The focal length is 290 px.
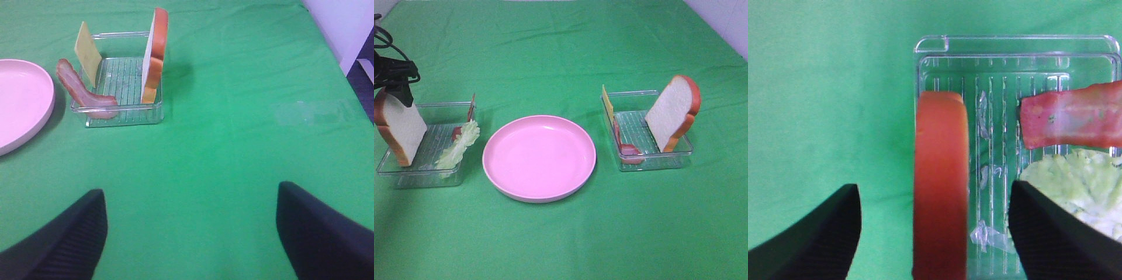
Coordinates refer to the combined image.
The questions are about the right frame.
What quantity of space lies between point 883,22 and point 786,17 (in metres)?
0.07

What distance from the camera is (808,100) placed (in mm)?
222

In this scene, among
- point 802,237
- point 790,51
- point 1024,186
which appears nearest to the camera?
point 802,237

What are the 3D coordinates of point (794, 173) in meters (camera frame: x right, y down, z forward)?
(-0.107, 0.036, 0.225)

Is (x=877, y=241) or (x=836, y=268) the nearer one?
(x=836, y=268)

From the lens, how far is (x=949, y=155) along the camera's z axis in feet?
0.33

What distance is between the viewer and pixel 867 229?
232 mm

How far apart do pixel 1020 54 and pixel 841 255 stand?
196 millimetres

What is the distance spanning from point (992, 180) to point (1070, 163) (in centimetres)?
6.0

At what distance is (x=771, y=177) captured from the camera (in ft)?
0.73

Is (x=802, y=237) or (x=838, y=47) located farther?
(x=838, y=47)

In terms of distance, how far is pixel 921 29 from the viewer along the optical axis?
0.23m

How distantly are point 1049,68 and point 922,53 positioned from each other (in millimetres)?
103

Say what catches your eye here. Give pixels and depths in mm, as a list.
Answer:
- reddish-pink bacon strip (1075, 120): 218 mm

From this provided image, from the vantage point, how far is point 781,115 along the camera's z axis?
0.727 ft

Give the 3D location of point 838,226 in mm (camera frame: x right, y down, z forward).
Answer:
(-31, 33, 95)

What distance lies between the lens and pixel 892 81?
0.23 meters

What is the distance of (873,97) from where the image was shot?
0.23 meters
